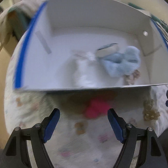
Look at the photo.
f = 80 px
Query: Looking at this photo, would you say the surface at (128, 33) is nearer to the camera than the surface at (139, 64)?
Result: no
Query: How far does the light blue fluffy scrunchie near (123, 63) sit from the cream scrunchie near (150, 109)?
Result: 16.3 cm
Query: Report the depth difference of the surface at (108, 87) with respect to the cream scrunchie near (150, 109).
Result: -9.0 cm
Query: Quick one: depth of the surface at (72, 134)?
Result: 14.2 cm
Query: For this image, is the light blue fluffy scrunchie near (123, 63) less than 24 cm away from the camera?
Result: yes
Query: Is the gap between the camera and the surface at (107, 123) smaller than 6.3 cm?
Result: no
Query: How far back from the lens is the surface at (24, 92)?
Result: 16.7 cm
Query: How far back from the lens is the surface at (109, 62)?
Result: 17.5 cm
